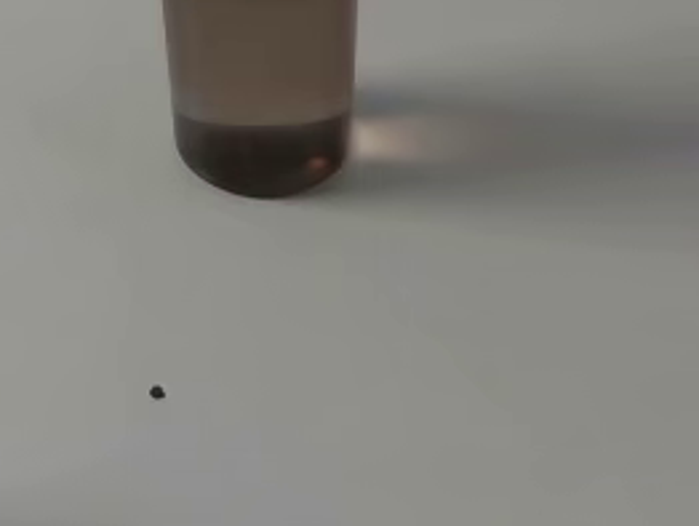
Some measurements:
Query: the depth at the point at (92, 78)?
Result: About 599 mm from the camera.
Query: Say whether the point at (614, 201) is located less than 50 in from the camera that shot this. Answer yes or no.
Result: yes
